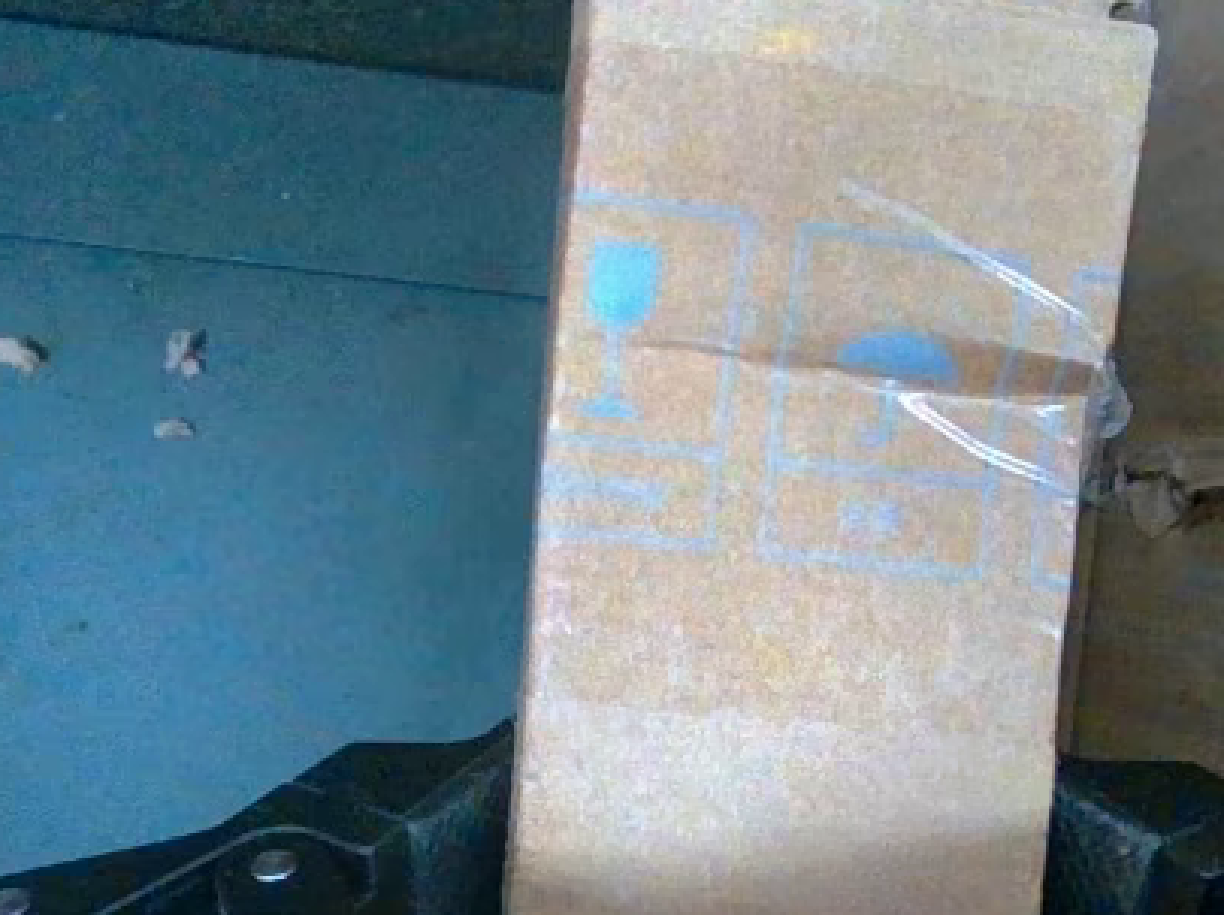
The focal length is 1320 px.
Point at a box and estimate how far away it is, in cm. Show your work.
Position in the image: (859, 119)
Edges: (534, 591), (1060, 649)
Span in pixels = sqrt((1060 - 534)^2 + (649 - 591)^2) = 529 px
Real span ≈ 4.9 cm
Depth = focal length * real span / span in pixels = 1320 * 4.9 / 529 = 12.2 cm
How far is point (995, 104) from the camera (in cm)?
11.8
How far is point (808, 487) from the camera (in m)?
0.120
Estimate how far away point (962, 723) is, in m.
0.123
